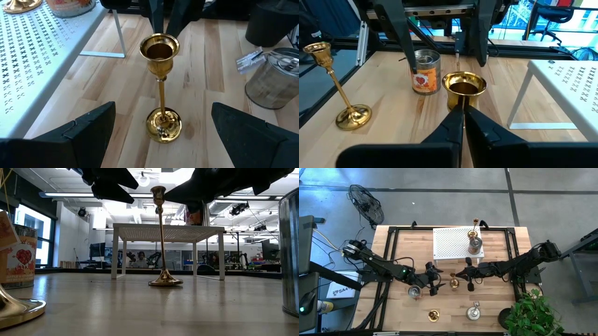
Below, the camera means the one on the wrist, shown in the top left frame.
### Which lies at the greater depth: the spot at x=215, y=149 or the spot at x=106, y=33?
The farther one is the spot at x=106, y=33.

### How far apart, point to point, are the spot at x=215, y=149 and the spot at x=245, y=87?
My estimate is 0.157 metres.

### Distance of the spot at x=175, y=152 from the lens?
Close to 0.252 metres.

### For this image, determine the depth of the spot at x=245, y=87.
Depth: 0.324 metres.

### Which is farther from the spot the photo was taken from, the spot at x=64, y=131 or the spot at x=66, y=53?
It would be the spot at x=66, y=53.

### How far is the spot at x=18, y=23 from me, looking through this camera?
Close to 0.246 metres.

